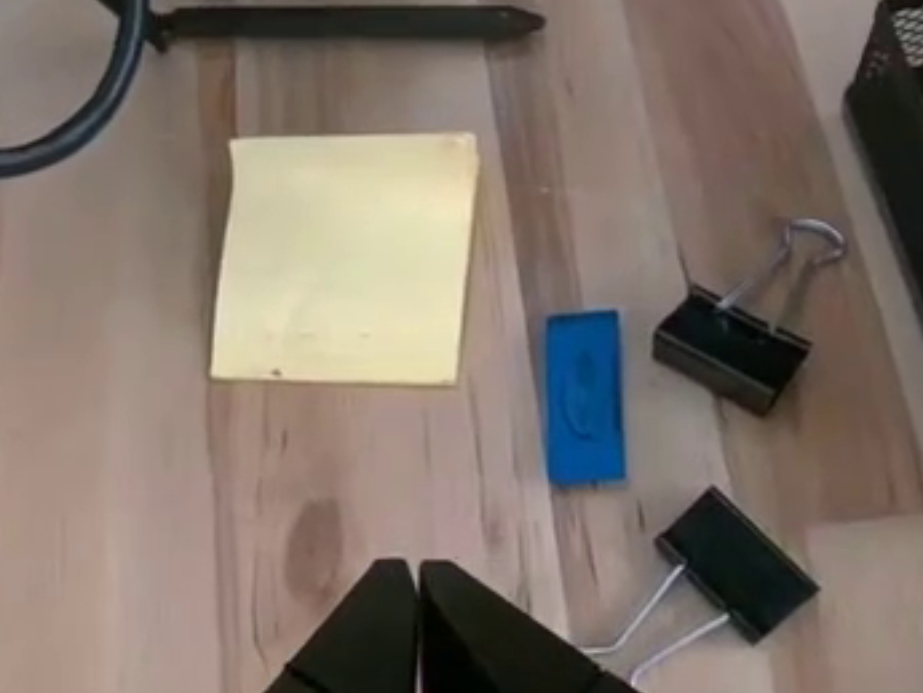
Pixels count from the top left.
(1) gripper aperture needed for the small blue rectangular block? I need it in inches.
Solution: I'd put it at 0.7 in.
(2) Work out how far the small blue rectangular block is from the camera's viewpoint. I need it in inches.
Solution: 9.2 in or so.
